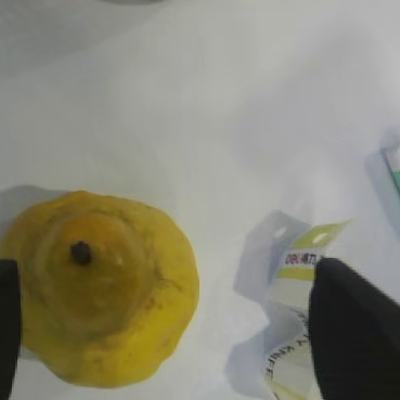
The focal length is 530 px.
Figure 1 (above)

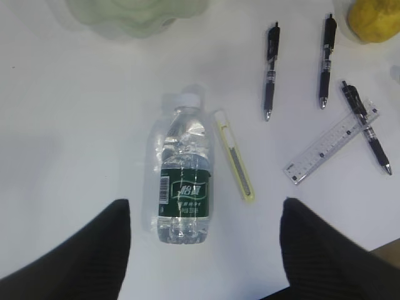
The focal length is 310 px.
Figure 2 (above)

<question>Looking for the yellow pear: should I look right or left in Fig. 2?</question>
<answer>right</answer>
